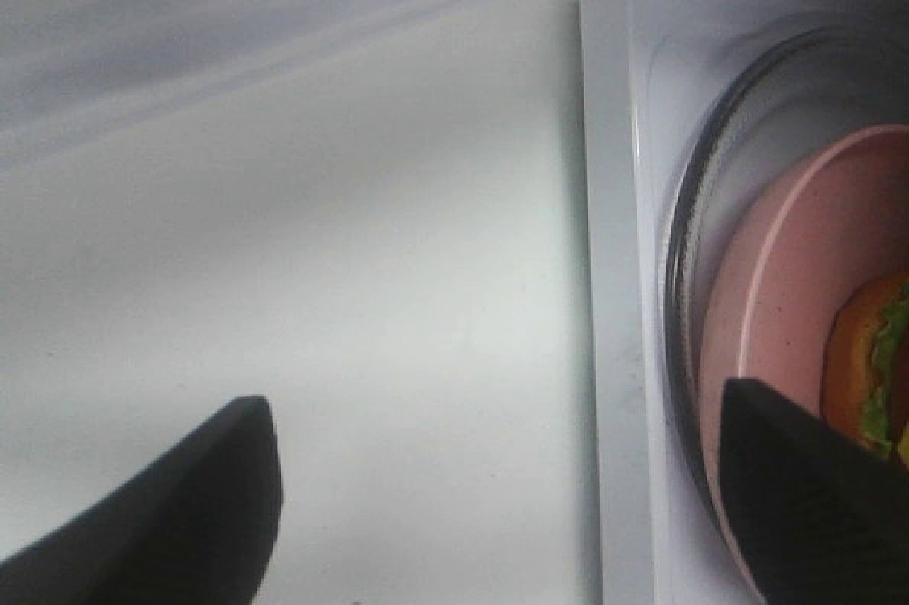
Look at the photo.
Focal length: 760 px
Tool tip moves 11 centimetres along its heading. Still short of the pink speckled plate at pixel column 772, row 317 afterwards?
Yep
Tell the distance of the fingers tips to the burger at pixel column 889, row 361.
21.8 centimetres
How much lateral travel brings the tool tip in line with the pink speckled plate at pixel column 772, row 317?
Right: 10.6 centimetres
